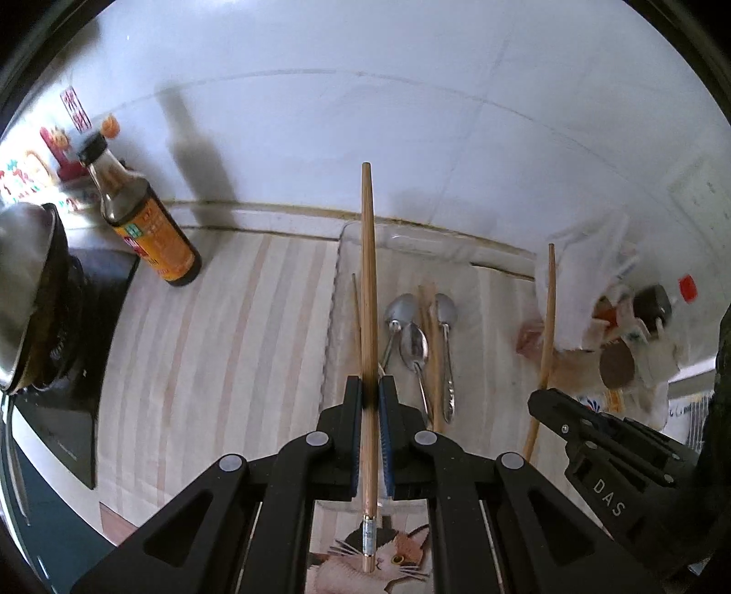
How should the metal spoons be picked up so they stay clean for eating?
By their handles
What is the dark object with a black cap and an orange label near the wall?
It is a bottle of dark liquid, likely a sauce.
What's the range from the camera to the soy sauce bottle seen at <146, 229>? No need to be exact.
Approximately 0.21 m.
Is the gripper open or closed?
Closed
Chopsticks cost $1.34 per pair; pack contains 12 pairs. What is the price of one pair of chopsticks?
$1.34 per pair
